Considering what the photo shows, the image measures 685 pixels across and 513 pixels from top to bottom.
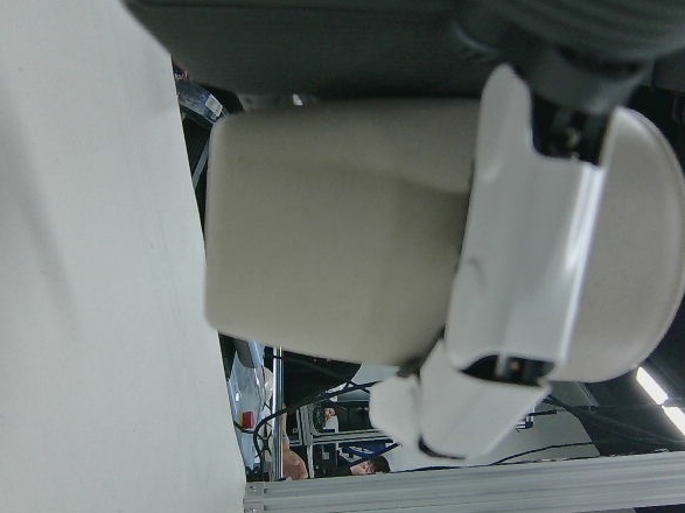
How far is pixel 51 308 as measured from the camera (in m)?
0.27

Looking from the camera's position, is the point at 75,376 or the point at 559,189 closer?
the point at 559,189

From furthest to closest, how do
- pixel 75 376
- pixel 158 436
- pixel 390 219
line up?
1. pixel 158 436
2. pixel 75 376
3. pixel 390 219

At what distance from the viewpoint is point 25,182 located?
255 mm

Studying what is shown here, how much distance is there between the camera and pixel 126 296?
36.5 cm

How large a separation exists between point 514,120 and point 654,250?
4.6 centimetres

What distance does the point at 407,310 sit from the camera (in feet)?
0.32

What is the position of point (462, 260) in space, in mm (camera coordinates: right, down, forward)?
(19, 1, 87)

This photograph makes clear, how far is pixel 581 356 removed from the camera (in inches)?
4.15

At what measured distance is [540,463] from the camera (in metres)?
0.72

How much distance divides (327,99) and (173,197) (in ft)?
1.34

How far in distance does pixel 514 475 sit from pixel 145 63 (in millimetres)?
646

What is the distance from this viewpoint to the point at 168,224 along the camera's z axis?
1.523ft

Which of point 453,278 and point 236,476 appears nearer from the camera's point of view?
point 453,278

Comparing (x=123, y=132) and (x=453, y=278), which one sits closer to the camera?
(x=453, y=278)

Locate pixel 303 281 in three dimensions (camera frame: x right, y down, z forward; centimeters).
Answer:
(-0.7, 0.5, 10.0)

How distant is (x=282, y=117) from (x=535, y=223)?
5.0 centimetres

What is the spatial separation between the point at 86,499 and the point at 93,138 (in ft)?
0.69

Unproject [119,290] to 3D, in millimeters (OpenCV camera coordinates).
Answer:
(-147, 23, 355)

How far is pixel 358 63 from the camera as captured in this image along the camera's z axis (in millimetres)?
87

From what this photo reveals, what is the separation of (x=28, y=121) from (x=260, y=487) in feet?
1.84

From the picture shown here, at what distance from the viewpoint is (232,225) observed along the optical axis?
10.0 centimetres

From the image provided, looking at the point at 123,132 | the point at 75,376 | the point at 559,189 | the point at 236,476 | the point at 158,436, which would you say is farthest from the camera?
the point at 236,476
